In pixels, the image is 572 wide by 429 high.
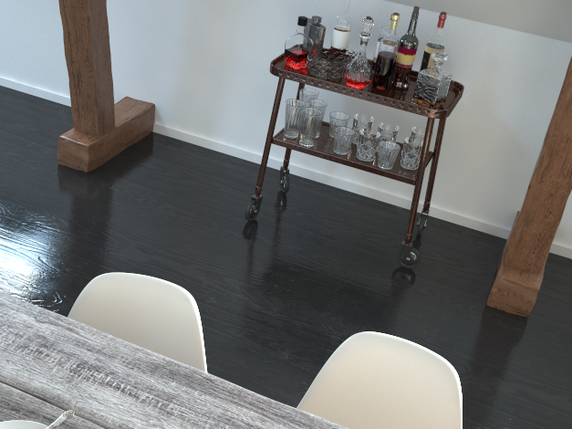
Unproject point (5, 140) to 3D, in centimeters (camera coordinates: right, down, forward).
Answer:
(-141, -37, 405)

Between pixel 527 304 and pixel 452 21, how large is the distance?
1247mm

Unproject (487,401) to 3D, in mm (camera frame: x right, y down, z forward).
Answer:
(703, 651, 2830)

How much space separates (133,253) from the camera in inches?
131

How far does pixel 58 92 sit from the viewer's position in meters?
4.50

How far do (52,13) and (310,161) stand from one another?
160 centimetres

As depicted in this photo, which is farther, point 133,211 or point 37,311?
point 133,211

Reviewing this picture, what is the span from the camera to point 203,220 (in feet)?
11.9

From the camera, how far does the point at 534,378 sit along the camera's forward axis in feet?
9.77

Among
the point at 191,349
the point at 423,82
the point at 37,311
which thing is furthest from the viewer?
the point at 423,82

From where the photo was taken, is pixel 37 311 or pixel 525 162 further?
pixel 525 162

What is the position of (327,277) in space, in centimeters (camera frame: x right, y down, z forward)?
(17, 26, 337)

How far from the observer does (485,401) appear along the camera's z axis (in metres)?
2.83

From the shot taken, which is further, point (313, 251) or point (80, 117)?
point (80, 117)

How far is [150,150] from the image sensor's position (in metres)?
4.17

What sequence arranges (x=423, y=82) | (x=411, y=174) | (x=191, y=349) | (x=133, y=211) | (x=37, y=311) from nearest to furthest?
(x=37, y=311) < (x=191, y=349) < (x=423, y=82) < (x=411, y=174) < (x=133, y=211)

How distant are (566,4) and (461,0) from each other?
43 cm

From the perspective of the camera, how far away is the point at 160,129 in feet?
14.2

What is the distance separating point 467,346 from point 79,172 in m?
1.98

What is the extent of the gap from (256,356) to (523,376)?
0.98 metres

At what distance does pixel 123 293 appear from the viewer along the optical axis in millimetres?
1803

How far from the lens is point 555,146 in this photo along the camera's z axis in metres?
2.99

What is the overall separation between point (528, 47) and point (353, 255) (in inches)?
45.0
